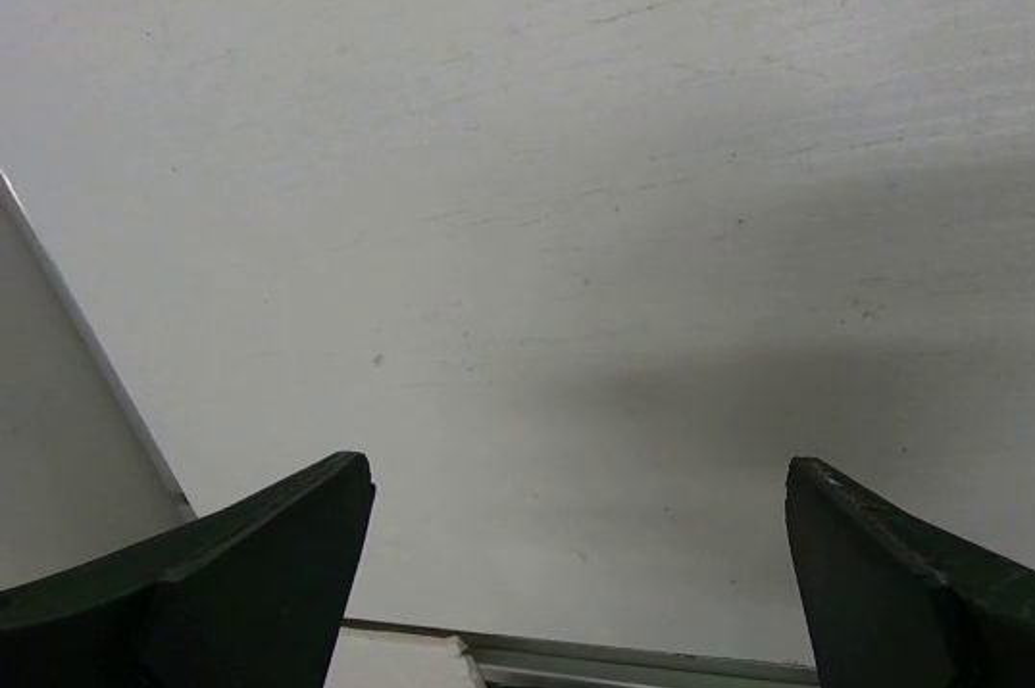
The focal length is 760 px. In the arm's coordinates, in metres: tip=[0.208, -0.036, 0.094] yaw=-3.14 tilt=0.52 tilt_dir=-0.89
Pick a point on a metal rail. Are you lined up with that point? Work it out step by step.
Metal rail: at (655, 673)
Spot straight below the gripper: (687, 314)
Gap right in the image ~ -0.006 m
Gap up in the image ~ -0.160 m
Image right, in the arm's axes = (cos(yaw), sin(yaw)) = (cos(-3.14), sin(-3.14)) = (-1.000, -0.002)
Image up, in the arm's axes = (-sin(yaw), cos(yaw)) = (0.002, -1.000)
Move = gap right * image right + gap up * image up = -0.006 * (-1.000, -0.002) + (-0.160) * (0.002, -1.000) = (0.006, 0.160) m
Target = tip + move = (0.208, -0.036) + (0.006, 0.160) = (0.214, 0.124) m
Length of the move = sqrt(0.006**2 + 0.160**2) = 0.160 m
Lined up (within 0.02 m)? 0.160 >= 0.02, so no
